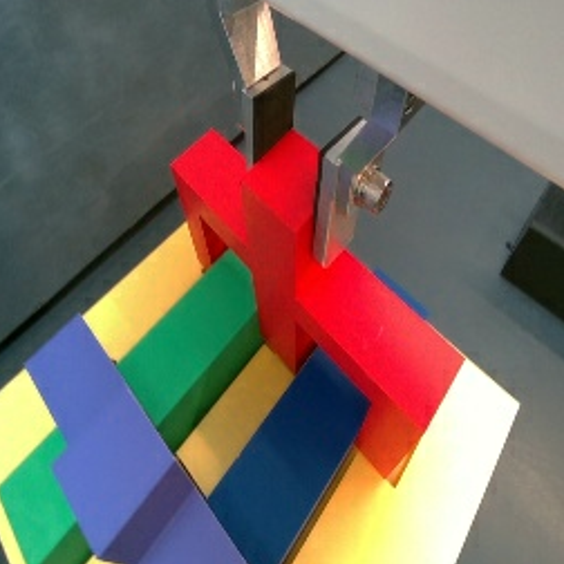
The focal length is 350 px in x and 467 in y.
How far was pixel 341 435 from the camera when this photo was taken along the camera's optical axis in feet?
0.551

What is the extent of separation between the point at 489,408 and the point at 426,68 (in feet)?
0.622

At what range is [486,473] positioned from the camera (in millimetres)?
187

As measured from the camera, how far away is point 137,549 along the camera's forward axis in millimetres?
127

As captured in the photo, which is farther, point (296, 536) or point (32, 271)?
point (32, 271)

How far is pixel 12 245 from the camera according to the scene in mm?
274

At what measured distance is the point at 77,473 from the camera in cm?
11.4

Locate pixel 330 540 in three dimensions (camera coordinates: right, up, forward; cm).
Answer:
(2.4, -9.6, 17.2)

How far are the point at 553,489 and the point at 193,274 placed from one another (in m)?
0.265

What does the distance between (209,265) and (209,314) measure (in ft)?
0.125

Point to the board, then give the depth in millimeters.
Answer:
(130, 330), 224 millimeters

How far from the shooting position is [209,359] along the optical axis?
185 millimetres

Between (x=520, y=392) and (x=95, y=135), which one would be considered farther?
(x=95, y=135)

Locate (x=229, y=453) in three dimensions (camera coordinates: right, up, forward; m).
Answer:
(-0.029, -0.070, 0.190)

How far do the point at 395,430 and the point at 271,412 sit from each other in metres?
0.059

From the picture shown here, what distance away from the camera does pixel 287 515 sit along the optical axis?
0.500ft

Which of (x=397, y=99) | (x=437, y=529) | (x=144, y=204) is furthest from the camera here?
(x=144, y=204)

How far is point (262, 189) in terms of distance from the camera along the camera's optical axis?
0.132m
